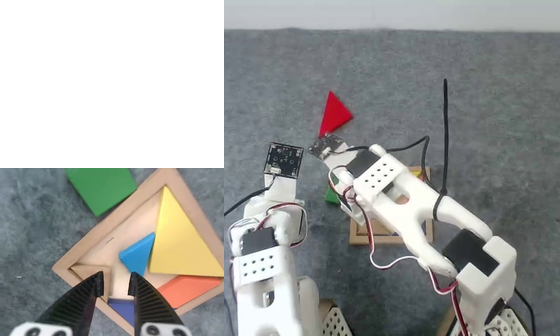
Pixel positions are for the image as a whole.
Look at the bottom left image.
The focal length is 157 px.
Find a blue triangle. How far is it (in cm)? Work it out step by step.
Location: (138, 256)
Edge pixels: (126, 248), (149, 254)
Span in the image = √((149 − 126)² + (254 − 248)²) = 24 px
Physical span ≈ 2.0 cm
Depth = focal length × physical span ÷ span in the image = 157 × 2.0 ÷ 24 = 13.1 cm
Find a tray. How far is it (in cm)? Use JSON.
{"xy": [115, 220], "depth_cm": 12.3}
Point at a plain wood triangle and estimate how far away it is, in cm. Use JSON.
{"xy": [89, 270], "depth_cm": 14.2}
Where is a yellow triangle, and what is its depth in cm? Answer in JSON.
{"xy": [178, 241], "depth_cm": 12.6}
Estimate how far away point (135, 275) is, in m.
0.120
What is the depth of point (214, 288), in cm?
14.5
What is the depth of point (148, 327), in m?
0.074
